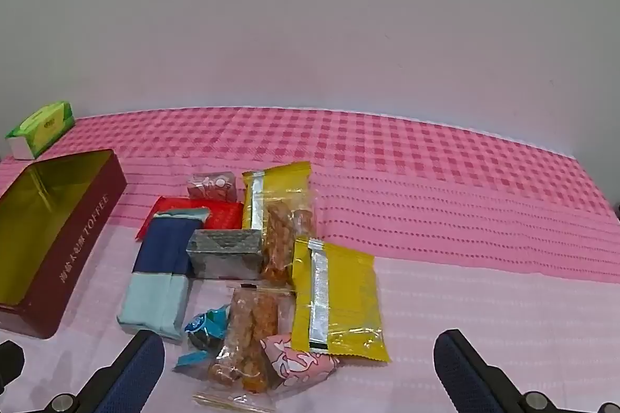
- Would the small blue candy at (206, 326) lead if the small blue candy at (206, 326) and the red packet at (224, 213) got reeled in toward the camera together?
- yes
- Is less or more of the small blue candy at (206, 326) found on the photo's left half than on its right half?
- more
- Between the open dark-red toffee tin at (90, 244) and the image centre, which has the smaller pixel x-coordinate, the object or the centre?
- the object
